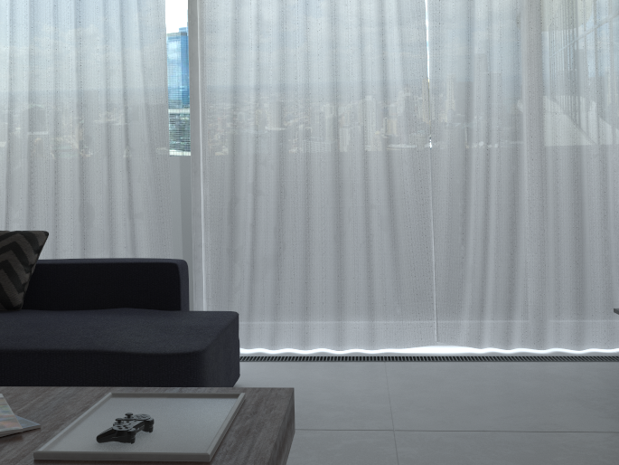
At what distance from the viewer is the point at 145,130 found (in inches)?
158

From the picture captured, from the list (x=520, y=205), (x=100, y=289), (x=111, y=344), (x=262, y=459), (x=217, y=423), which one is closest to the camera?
(x=262, y=459)

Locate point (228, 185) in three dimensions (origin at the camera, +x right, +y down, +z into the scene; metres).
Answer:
(-0.40, -0.23, 3.92)

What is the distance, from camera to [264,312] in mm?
3978

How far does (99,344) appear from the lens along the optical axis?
258 centimetres

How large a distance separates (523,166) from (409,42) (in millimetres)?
809

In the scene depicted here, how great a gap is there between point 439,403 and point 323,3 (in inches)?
79.1

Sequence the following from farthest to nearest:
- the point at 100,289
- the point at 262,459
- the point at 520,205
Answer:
the point at 520,205 > the point at 100,289 > the point at 262,459

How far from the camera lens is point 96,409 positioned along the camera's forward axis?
5.40 ft

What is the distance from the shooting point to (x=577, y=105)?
3.76 m

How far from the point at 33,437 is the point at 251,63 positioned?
274 centimetres

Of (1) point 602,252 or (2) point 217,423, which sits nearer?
(2) point 217,423

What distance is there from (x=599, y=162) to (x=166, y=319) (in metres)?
2.17

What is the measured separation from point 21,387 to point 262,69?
2.38 m

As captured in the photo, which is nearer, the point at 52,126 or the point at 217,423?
the point at 217,423

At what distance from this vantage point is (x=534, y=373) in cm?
344

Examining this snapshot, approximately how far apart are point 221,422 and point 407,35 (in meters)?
2.73

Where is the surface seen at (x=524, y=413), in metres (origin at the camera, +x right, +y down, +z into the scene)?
(0.74, 0.62, 2.84)

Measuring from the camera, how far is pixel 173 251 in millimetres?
4123

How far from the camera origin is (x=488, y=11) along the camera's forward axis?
12.4 ft

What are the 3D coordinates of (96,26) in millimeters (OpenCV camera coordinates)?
(-1099, -1059, 4017)

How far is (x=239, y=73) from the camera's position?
3849 millimetres

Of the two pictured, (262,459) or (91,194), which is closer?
(262,459)
